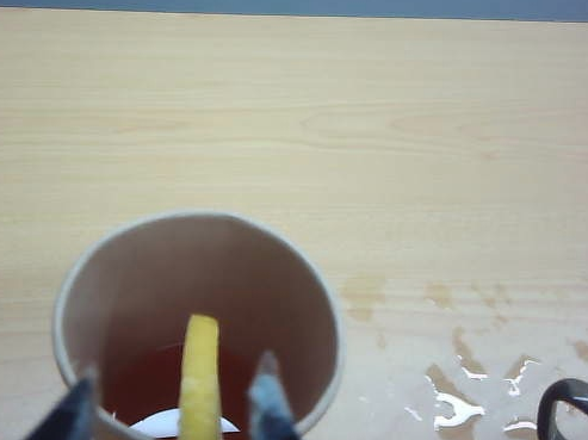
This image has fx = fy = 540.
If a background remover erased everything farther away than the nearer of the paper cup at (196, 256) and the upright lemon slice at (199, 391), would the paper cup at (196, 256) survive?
no
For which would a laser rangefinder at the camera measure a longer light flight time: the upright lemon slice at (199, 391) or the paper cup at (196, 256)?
the paper cup
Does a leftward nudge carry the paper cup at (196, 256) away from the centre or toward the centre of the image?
away from the centre
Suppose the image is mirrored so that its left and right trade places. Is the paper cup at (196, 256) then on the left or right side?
right
